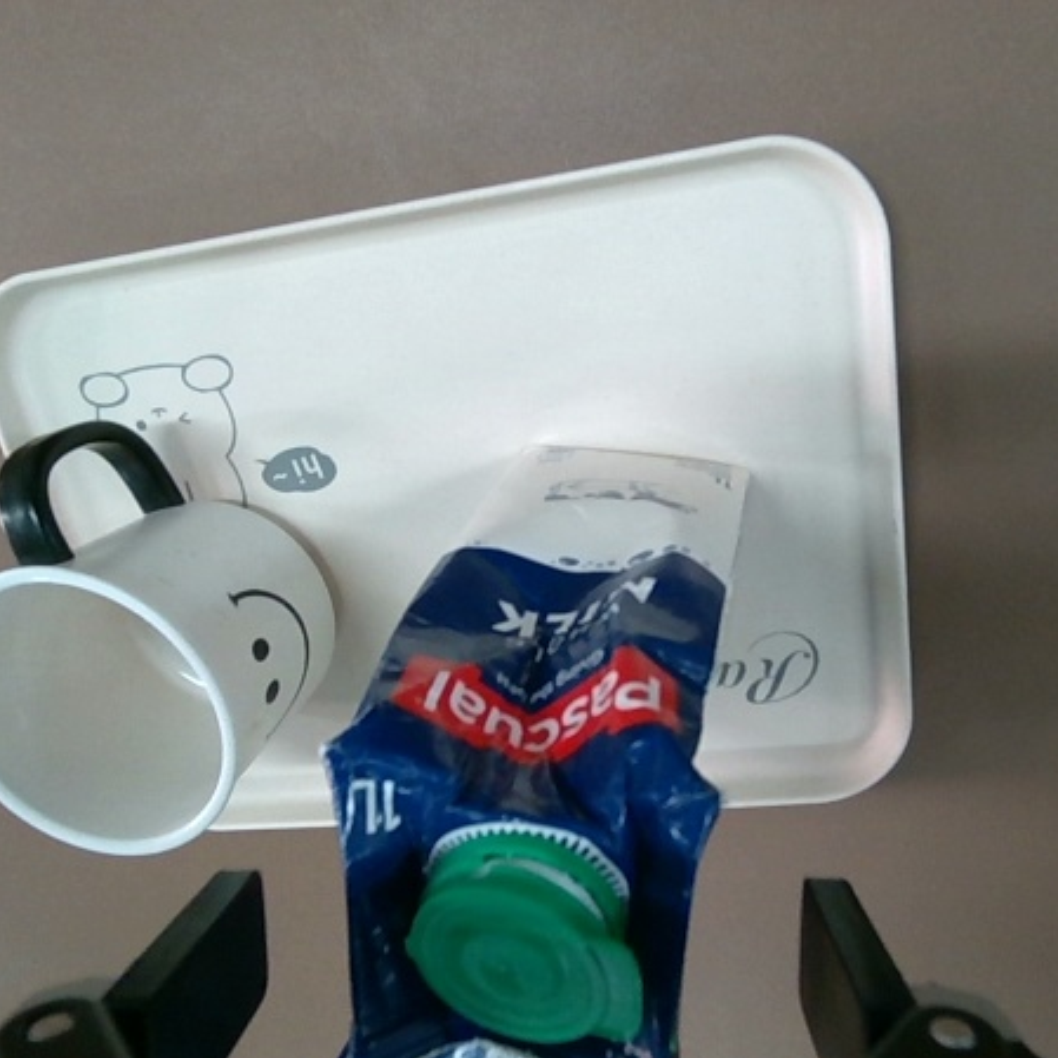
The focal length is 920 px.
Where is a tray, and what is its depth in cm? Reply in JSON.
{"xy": [550, 309], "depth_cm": 28.8}
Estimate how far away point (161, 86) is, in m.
0.283
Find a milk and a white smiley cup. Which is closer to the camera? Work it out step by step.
Milk: pixel (526, 778), depth: about 14.0 cm
White smiley cup: pixel (137, 672), depth: about 33.6 cm
Depths: 14.0 < 33.6
Closer: milk
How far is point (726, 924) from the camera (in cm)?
36.7
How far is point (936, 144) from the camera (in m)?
0.259
